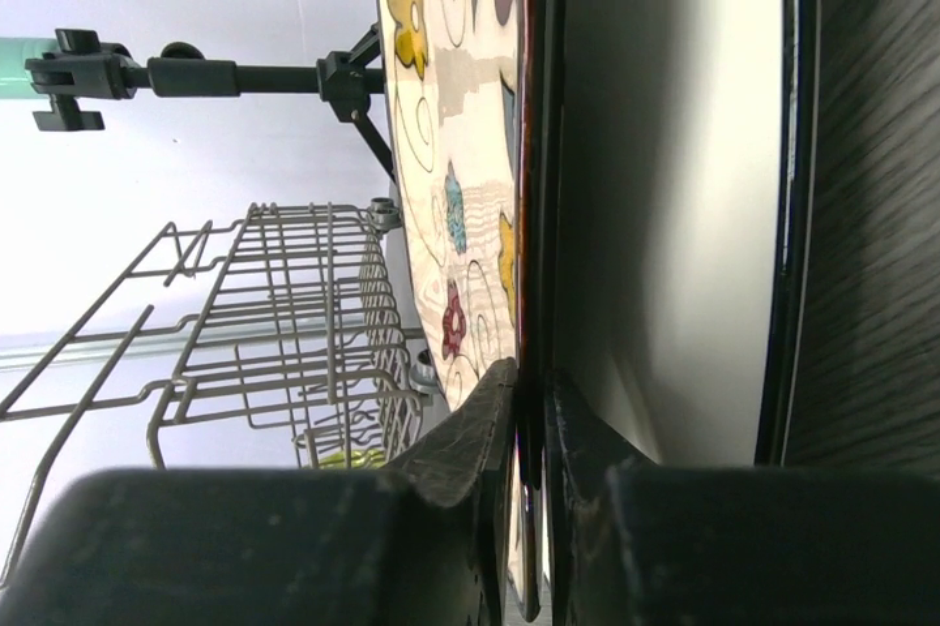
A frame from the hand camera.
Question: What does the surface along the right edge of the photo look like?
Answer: It is a dark grey surface with a streaky, wood-grain look.

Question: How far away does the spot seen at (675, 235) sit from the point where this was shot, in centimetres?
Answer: Roughly 12.2 centimeters.

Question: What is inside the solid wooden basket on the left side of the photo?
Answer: The basket is wire, not solid wood.

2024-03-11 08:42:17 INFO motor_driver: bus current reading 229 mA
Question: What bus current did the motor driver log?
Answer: 229 mA

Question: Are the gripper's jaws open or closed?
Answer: Closed, or very nearly so

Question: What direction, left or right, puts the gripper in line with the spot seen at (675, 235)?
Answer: Right, that's it.

